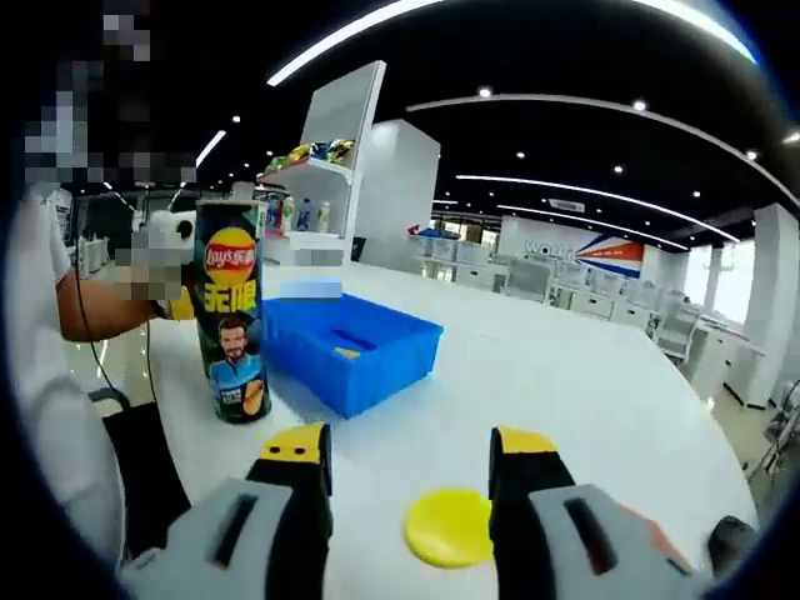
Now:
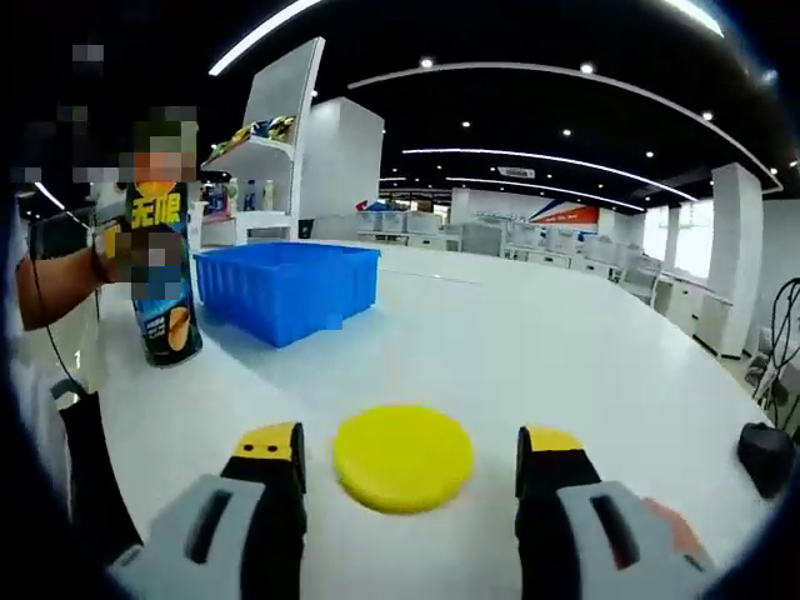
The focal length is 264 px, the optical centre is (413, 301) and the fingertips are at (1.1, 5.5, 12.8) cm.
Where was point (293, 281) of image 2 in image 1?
[365, 364]
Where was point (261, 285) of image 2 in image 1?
[337, 370]
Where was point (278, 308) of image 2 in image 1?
[351, 389]
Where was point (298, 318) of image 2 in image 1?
[365, 392]
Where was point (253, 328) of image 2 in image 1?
[321, 394]
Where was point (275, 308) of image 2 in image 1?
[349, 389]
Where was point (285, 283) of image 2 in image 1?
[359, 366]
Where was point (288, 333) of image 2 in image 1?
[356, 406]
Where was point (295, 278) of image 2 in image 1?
[367, 361]
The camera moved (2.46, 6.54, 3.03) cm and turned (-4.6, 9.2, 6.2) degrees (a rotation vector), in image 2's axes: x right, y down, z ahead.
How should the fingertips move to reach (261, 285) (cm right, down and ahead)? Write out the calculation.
In image 1: (337, 370)
Lens distortion: too large to triangulate
Estimated depth ≈ 19.4 cm
Right of the camera ≈ -12.7 cm
Down from the camera ≈ -1.3 cm
Offset = (right, down, depth) - fingertips = (-12.7, -1.3, 19.4) - (1.1, 5.5, 12.8) = (-13.8, -6.8, 6.6) cm
Between the fingers? no
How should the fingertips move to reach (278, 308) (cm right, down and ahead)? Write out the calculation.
In image 1: (351, 389)
Lens distortion: too large to triangulate
Estimated depth ≈ 20.0 cm
Right of the camera ≈ -11.4 cm
Down from the camera ≈ 0.6 cm
Offset = (right, down, depth) - fingertips = (-11.4, 0.6, 20.0) - (1.1, 5.5, 12.8) = (-12.5, -4.9, 7.2) cm
Between the fingers? no
